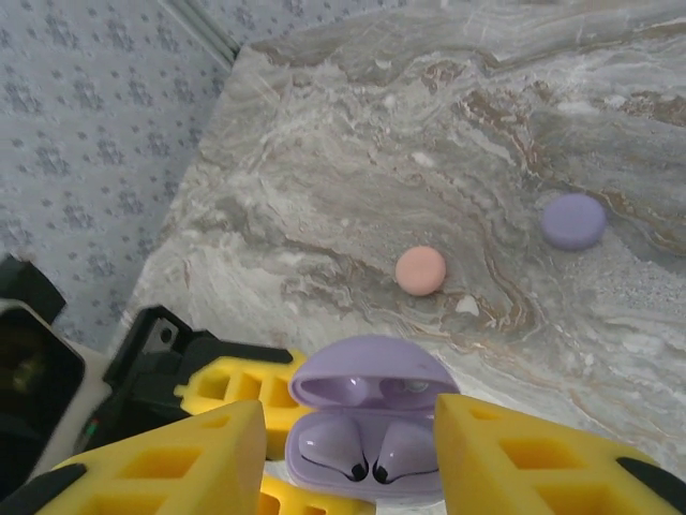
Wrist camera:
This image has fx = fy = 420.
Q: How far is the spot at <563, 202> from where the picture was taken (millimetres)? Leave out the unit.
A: 357
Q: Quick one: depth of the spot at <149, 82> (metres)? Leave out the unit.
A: 0.718
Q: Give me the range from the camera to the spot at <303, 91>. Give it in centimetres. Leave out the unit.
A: 63.2
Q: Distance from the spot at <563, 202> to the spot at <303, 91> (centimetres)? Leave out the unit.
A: 42.3
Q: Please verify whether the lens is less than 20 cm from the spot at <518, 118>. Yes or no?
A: no
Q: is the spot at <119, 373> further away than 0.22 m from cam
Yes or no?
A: no
